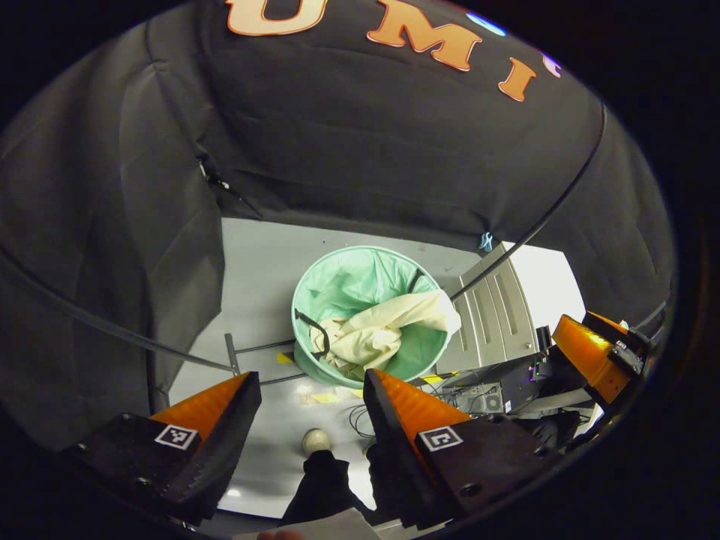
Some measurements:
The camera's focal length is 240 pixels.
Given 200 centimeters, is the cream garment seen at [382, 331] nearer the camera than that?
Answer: yep
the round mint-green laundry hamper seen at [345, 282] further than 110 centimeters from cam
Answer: nope
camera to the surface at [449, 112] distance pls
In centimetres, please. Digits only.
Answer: 68.0
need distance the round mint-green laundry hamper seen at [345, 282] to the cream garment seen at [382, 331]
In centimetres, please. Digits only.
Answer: 22.6
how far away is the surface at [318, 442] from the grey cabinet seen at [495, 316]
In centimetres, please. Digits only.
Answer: 82.9
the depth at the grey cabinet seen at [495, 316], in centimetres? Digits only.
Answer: 73.7
